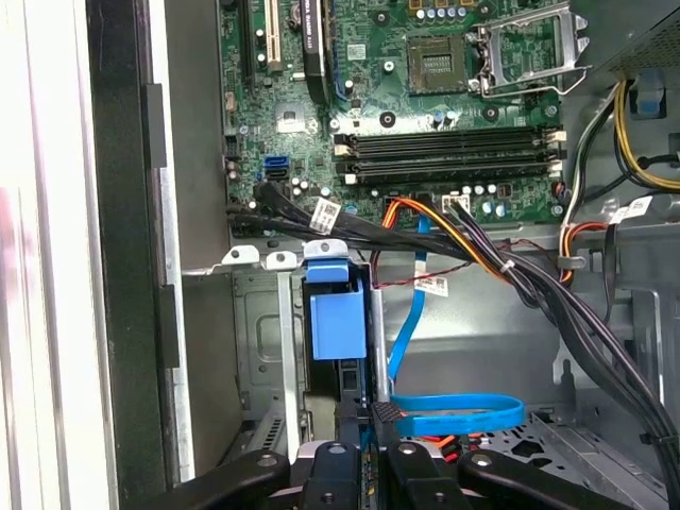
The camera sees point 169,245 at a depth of 16 cm.
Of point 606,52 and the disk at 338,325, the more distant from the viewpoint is point 606,52.
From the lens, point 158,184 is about 16 cm away.
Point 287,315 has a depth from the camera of 17 cm.
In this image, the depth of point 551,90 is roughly 30 cm.
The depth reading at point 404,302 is 33 cm.
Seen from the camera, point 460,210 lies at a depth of 27 cm.
